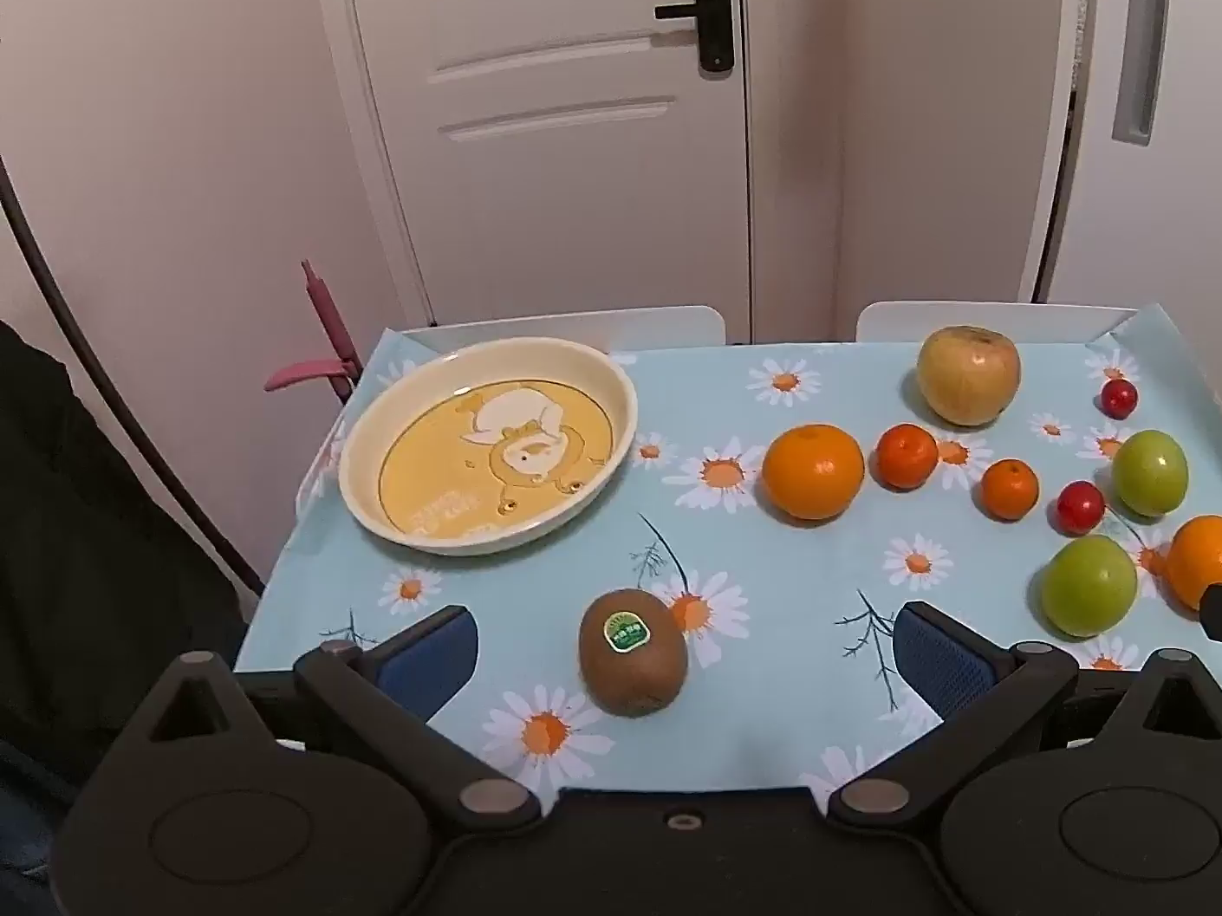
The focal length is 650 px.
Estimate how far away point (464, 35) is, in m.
1.01
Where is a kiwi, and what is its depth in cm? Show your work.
Pixel: (633, 655)
Edge pixels: (581, 669), (682, 635)
Size in pixels = √((682 − 581)² + (669 − 635)²) = 107 px
Real size ≈ 4.9 cm
Distance from the camera = focal length × real size ÷ size in pixels = 650 × 4.9 ÷ 107 = 29.8 cm
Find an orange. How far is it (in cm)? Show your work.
Pixel: (811, 470)
Edge pixels: (786, 512), (838, 429)
Size in pixels = √((838 − 786)² + (512 − 429)²) = 98 px
Real size ≈ 5.6 cm
Distance from the camera = focal length × real size ÷ size in pixels = 650 × 5.6 ÷ 98 = 37.1 cm
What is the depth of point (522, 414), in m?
0.45
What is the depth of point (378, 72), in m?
1.04
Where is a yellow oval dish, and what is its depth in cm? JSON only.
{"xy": [498, 439], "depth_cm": 43.4}
